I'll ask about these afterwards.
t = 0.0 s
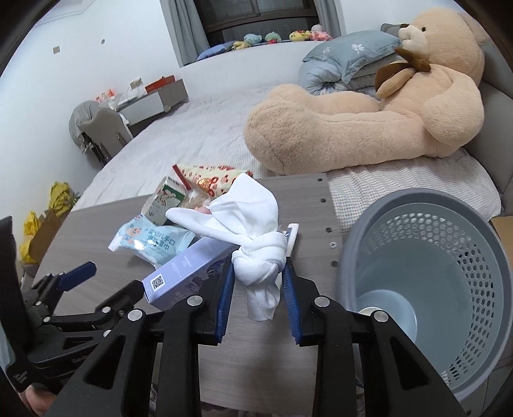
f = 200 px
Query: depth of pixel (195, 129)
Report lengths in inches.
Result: 34.9 in
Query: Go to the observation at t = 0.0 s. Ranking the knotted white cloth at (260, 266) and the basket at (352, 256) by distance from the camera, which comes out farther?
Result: The basket
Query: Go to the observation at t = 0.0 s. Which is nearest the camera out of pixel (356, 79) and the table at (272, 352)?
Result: The table at (272, 352)
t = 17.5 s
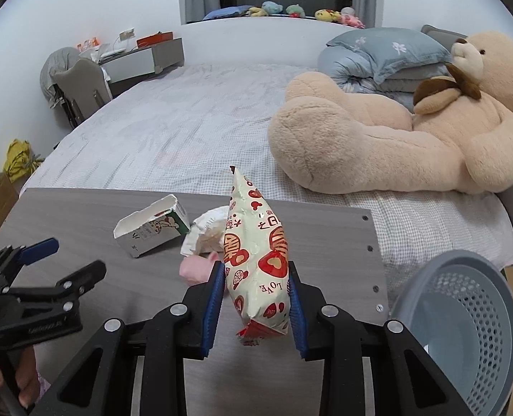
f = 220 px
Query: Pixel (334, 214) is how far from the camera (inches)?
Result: 10.4 in
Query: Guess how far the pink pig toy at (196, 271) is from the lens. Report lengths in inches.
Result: 7.2 in
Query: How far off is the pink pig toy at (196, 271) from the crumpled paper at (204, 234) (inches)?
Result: 1.6 in
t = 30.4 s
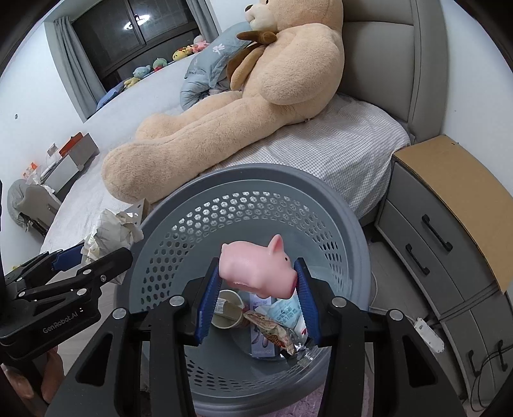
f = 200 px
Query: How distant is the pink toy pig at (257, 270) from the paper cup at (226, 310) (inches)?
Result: 9.6 in
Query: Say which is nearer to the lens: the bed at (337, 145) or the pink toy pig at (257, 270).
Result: The pink toy pig
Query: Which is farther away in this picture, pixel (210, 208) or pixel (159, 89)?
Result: Pixel (159, 89)
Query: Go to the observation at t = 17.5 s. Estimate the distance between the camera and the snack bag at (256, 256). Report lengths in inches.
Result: 4.3 in
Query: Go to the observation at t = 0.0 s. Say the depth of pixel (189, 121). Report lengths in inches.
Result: 41.1 in
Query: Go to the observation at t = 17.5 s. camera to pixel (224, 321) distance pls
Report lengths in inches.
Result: 7.1 in
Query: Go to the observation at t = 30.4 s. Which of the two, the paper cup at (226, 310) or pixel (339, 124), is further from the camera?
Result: Pixel (339, 124)
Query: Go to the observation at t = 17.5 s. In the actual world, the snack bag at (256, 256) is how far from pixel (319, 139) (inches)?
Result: 10.2 in
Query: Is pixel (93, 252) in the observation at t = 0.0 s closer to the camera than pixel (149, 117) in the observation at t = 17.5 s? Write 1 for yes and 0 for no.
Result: 1
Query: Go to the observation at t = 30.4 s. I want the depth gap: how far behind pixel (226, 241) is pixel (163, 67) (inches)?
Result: 37.8 in
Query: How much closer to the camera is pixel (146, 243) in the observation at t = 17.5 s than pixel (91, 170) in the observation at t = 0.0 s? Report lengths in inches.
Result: 42.3 in
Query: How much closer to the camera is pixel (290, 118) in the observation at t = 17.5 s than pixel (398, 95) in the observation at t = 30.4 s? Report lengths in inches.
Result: 4.1 in
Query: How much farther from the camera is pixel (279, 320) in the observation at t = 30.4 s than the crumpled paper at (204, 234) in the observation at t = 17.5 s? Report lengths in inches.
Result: 3.6 in
